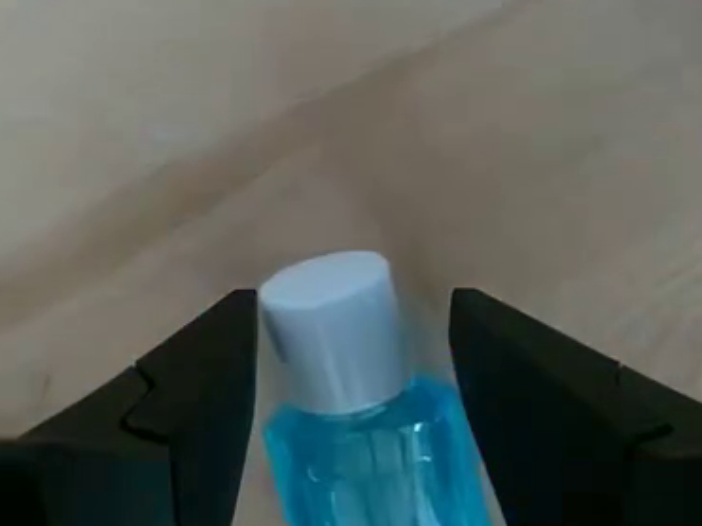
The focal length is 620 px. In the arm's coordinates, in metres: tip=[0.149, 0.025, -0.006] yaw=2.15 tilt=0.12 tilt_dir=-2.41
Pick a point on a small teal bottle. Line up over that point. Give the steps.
Small teal bottle: pixel (347, 426)
Spot straight below the gripper: (351, 309)
Error right in the image ~ 0.000 m
Error up in the image ~ -0.019 m
Image right, in the arm's axes = (cos(yaw), sin(yaw)) = (cos(2.15), sin(2.15)) = (-0.547, 0.837)
Image up, in the arm's axes = (-sin(yaw), cos(yaw)) = (-0.837, -0.547)
Move = error right * image right + error up * image up = 0.000 * (-0.547, 0.837) + (-0.019) * (-0.837, -0.547) = (0.016, 0.010) m
Target = tip + move = (0.149, 0.025) + (0.016, 0.010) = (0.165, 0.035) m
Length of the move = sqrt(0.016**2 + 0.010**2) = 0.019 m
Already lined up (within 0.02 m)? 0.019 < 0.02, so yes
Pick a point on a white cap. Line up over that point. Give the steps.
White cap: pixel (332, 320)
Spot straight below the gripper: (351, 309)
Error right in the image ~ -0.004 m
Error up in the image ~ 0.001 m
Image right, in the arm's axes = (cos(yaw), sin(yaw)) = (cos(2.15), sin(2.15)) = (-0.547, 0.837)
Image up, in the arm's axes = (-sin(yaw), cos(yaw)) = (-0.837, -0.547)
Move = error right * image right + error up * image up = -0.004 * (-0.547, 0.837) + 0.001 * (-0.837, -0.547) = (0.001, -0.004) m
Target = tip + move = (0.149, 0.025) + (0.001, -0.004) = (0.150, 0.021) m
Length of the move = sqrt(0.001**2 + (-0.004)**2) = 0.004 m
Already lined up (within 0.02 m)? 0.004 < 0.02, so yes
